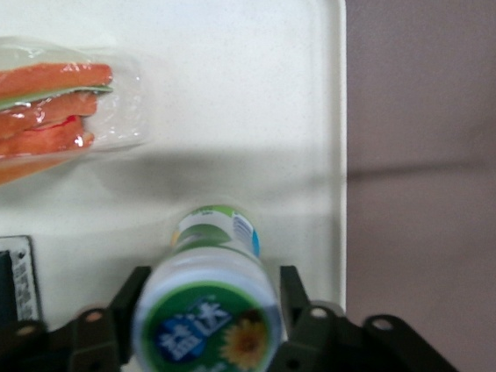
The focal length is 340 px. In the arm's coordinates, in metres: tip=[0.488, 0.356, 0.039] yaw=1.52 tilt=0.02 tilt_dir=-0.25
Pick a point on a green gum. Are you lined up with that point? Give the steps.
Green gum: pixel (209, 302)
Where the gripper would land: (217, 278)
Error right in the picture: about 0.000 m
Error up in the picture: about 0.010 m (measured in the arm's xy plane; from this camera angle, the point appears below the landing spot)
Picture right, in the arm's axes = (cos(yaw), sin(yaw)) = (cos(1.52), sin(1.52)) = (0.051, 0.999)
Picture up, in the arm's axes = (-sin(yaw), cos(yaw)) = (-0.999, 0.051)
Move = error right * picture right + error up * picture up = 0.000 * (0.051, 0.999) + 0.010 * (-0.999, 0.051) = (-0.010, 0.001) m
Target = tip + move = (0.488, 0.356) + (-0.010, 0.001) = (0.478, 0.357) m
Length of the move = sqrt((-0.010)^2 + 0.001^2) = 0.010 m
Lined up (within 0.02 m)? 0.010 < 0.02, so yes
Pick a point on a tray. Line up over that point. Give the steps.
Tray: pixel (244, 65)
Where the gripper would land: (217, 278)
Error right in the picture: about 0.015 m
Error up in the picture: about 0.100 m
Picture right, in the arm's axes = (cos(yaw), sin(yaw)) = (cos(1.52), sin(1.52)) = (0.051, 0.999)
Picture up, in the arm's axes = (-sin(yaw), cos(yaw)) = (-0.999, 0.051)
Move = error right * picture right + error up * picture up = 0.015 * (0.051, 0.999) + 0.100 * (-0.999, 0.051) = (-0.099, 0.020) m
Target = tip + move = (0.488, 0.356) + (-0.099, 0.020) = (0.389, 0.376) m
Length of the move = sqrt((-0.099)^2 + 0.020^2) = 0.101 m
Lined up to begin with (within 0.02 m)? 0.101 >= 0.02, so no
